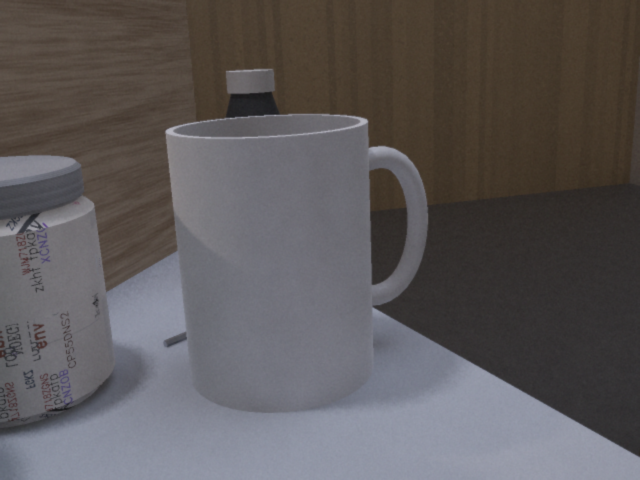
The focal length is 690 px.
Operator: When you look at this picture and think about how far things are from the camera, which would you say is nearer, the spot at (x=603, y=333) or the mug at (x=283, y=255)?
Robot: mug at (x=283, y=255)
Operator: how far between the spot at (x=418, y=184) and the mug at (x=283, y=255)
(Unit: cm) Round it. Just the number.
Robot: 9
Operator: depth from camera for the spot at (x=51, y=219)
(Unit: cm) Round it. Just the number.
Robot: 27
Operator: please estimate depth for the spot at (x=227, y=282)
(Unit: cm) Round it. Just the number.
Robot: 27
